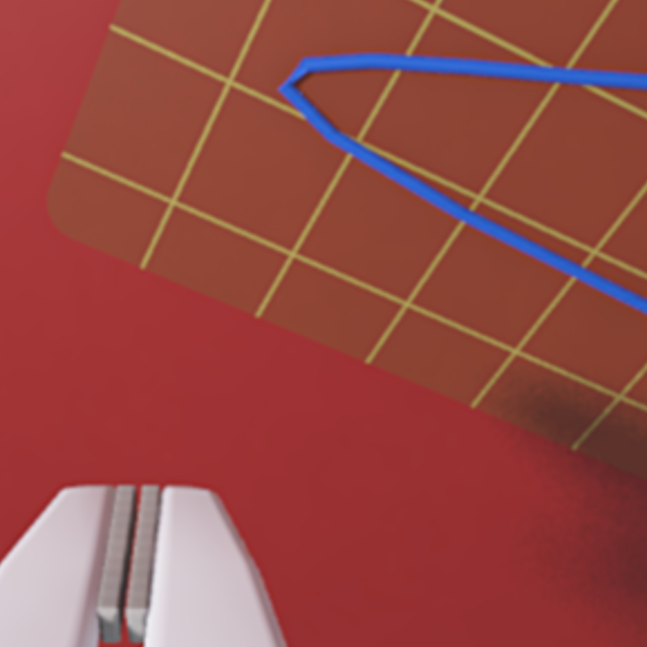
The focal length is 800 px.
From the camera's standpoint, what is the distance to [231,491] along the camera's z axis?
0.256 meters

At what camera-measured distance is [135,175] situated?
0.641 feet

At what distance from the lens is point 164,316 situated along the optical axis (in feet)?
0.722

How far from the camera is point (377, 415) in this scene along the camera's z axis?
24.3cm

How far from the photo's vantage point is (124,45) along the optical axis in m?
0.178

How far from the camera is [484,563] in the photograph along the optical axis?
10.94 inches

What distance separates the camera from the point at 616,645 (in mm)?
303
